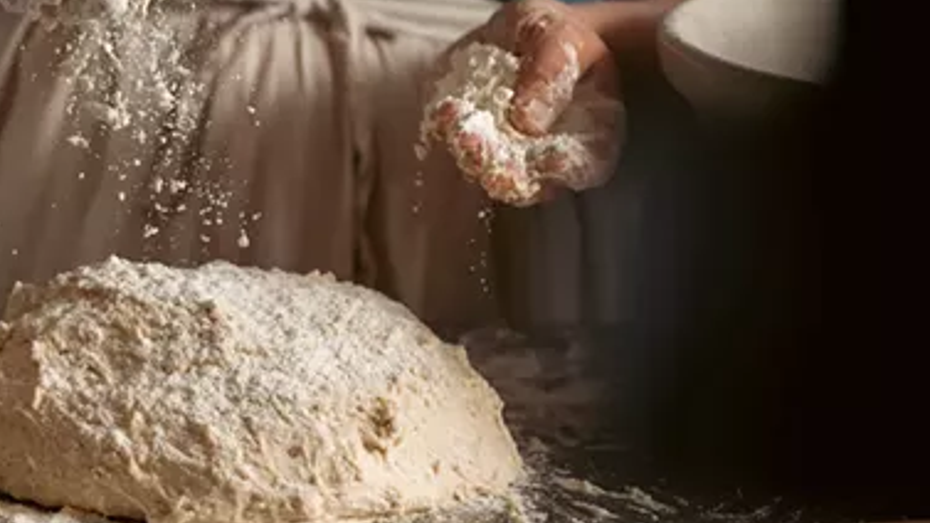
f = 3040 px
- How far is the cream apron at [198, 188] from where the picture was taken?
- Approx. 5.5 feet
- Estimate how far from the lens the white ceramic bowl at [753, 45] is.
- Approx. 5.3 feet
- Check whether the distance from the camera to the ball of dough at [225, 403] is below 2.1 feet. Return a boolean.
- False
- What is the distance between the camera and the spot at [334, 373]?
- Approx. 4.8 feet
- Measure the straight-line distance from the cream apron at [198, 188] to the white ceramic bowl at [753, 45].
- Approx. 1.0 feet
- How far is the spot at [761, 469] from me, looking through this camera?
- Approx. 4.9 feet
